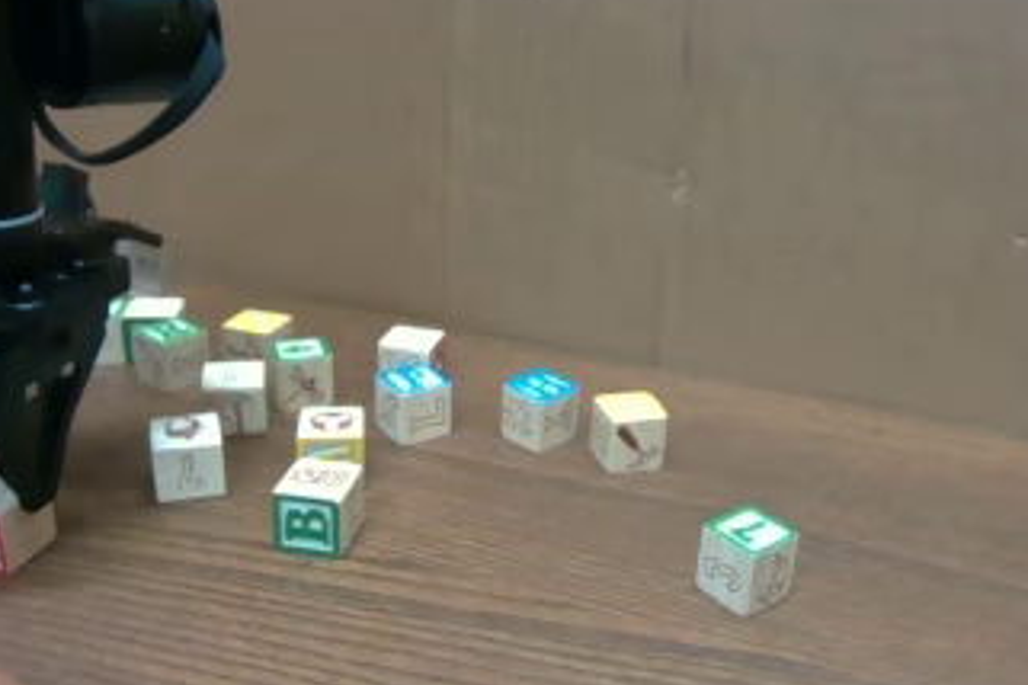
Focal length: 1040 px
1. After swapping the positions of the wooden cube seen at (x=187, y=436) and the small cube seen at (x=747, y=542) in an editor, which side of the small cube seen at (x=747, y=542) is the wooden cube seen at (x=187, y=436) on, left or right?
A. left
B. right
B. right
2. If I put my fingers on the left side of the small cube seen at (x=747, y=542), from the camera's view, are they between the small cube seen at (x=747, y=542) and the wooden cube seen at (x=187, y=436)?
A. yes
B. no
A. yes
